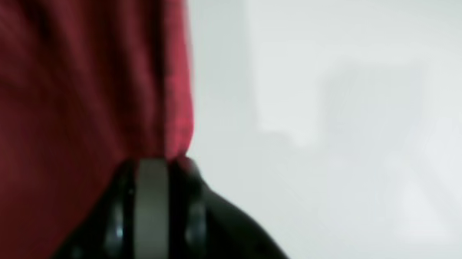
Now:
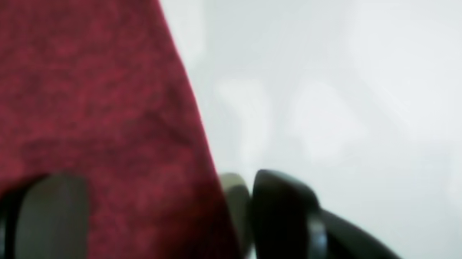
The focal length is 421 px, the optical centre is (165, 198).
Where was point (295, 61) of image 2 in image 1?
[296, 75]
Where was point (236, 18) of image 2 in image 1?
[269, 46]
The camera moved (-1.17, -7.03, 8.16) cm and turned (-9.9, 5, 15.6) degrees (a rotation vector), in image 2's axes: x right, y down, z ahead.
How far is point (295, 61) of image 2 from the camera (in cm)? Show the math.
Match in image 1: (296, 75)
Lens distortion: small
Without the rotation = (296, 75) rotated by (9.9, -5, -15.6) degrees = (216, -33)
Parallax in y = -33 - 61 = -94 px
Pixels from centre = -33 - 198 = -231 px
Depth = (focal length * move down - pixels from centre * move ahead) / parallax = (421 * (-7.03) - (-231) * 8.16) / (-94) = (-2959.63 - (-1884.96)) / (-94) = -1074.67 / (-94) = 11.4 cm
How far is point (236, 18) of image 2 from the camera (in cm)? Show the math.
Match in image 1: (269, 46)
Lens distortion: small
Without the rotation = (269, 46) rotated by (9.9, -5, -15.6) degrees = (180, -59)
Parallax in y = -59 - 18 = -77 px
Pixels from centre = -59 - 198 = -257 px
Depth = (focal length * move down - pixels from centre * move ahead) / parallax = (421 * (-7.03) - (-257) * 8.16) / (-77) = (-2959.63 - (-2097.12)) / (-77) = -862.51 / (-77) = 11.2 cm
